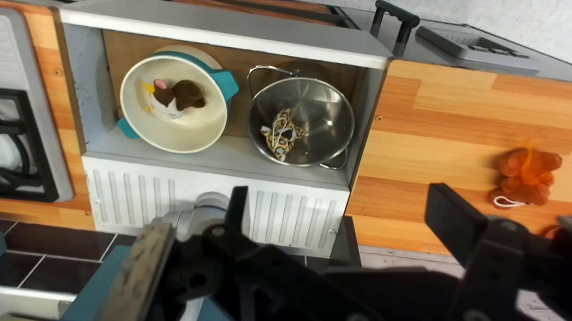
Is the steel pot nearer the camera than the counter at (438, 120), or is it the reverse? the counter
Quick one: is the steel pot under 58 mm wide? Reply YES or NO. NO
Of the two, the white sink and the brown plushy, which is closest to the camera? the white sink
